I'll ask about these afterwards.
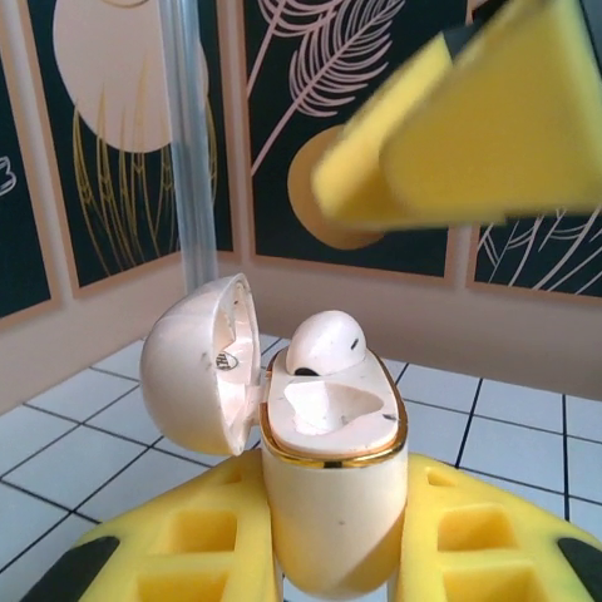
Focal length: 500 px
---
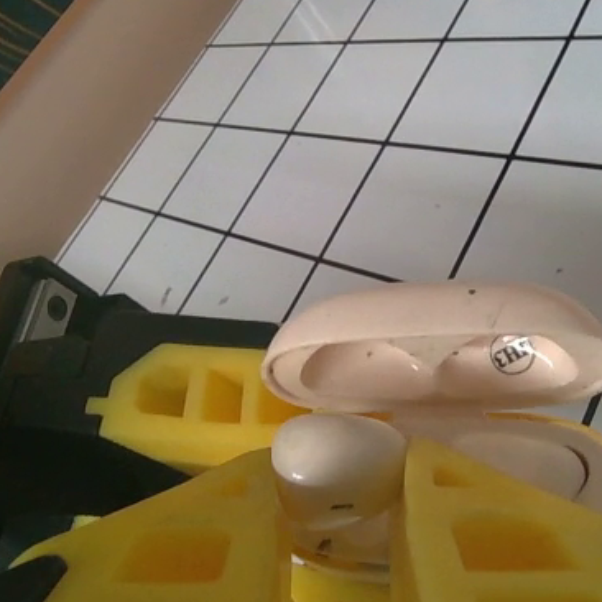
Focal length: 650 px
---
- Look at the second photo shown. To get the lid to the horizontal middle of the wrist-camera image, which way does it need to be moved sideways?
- Left.
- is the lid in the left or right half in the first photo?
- Left.
